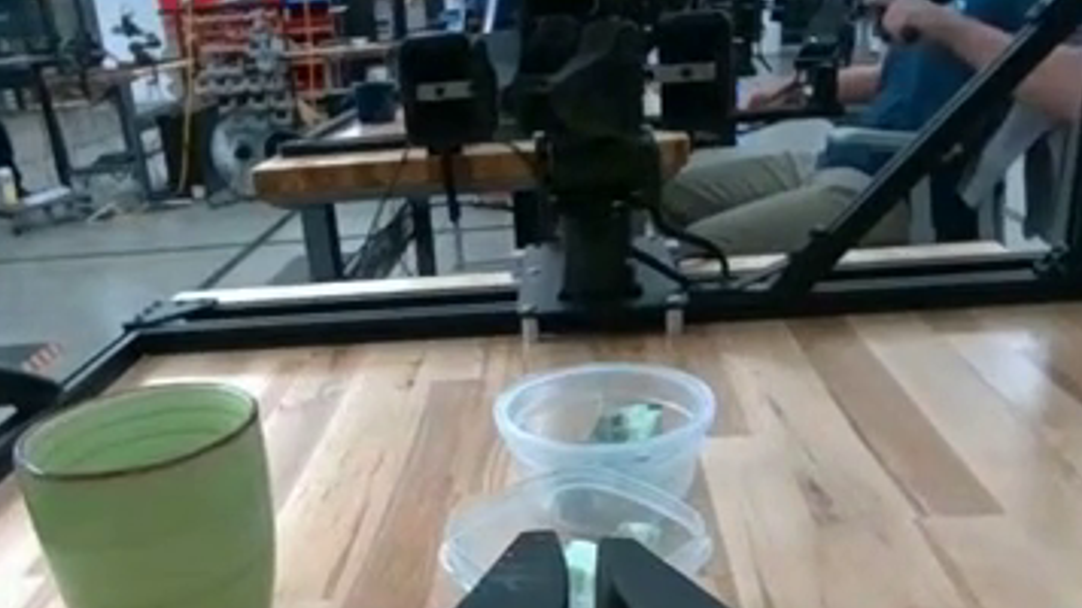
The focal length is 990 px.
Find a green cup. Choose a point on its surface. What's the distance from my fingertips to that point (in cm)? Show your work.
Where the fingertips would meet: at (591, 591), depth ≈ 11.0 cm
Green cup: at (165, 560), depth ≈ 34.0 cm
Forward = object depth - fingertip depth = 34.0 - 11.0 = 23.0 cm
Right of the fingertips ≈ -12.6 cm
Down from the fingertips ≈ 3.0 cm
Total distance = sqrt(forward^2 + right^2 + down^2) = sqrt(23.0^2 + (-12.6)^2 + 3.0^2) = 26.4 cm
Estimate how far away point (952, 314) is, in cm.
73.5
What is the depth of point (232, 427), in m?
0.383
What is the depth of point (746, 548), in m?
0.460
